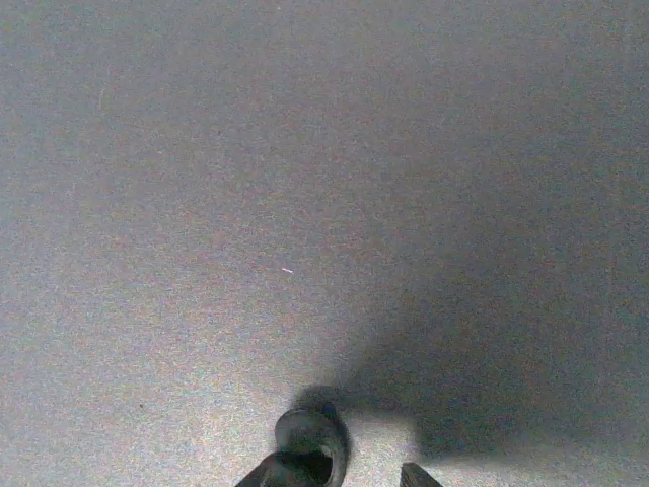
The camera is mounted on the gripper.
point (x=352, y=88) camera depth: 0.126m
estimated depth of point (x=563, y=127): 0.112m
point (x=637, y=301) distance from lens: 0.107m
